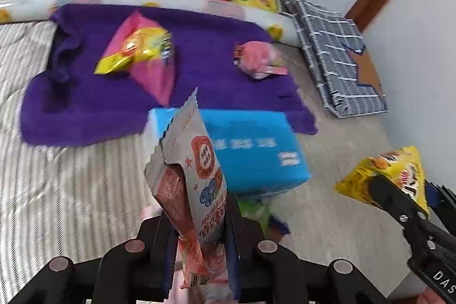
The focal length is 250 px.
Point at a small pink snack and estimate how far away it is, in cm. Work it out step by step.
Pixel: (257, 58)
Edge pixels: (256, 40), (263, 79)
Size in pixels = sqrt((263 - 256)**2 + (79 - 40)**2) = 40 px
Actual size ~ 5.7 cm
Distance = focal length * actual size / size in pixels = 250 * 5.7 / 40 = 35.6 cm
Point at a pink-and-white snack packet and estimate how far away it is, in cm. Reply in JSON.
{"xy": [192, 168], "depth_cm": 8.9}
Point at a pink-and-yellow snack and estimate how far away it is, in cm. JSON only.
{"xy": [140, 54], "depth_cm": 25.5}
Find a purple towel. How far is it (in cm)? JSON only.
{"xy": [83, 103], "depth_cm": 25.7}
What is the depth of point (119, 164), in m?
0.24
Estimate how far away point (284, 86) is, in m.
0.35
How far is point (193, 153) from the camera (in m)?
0.09
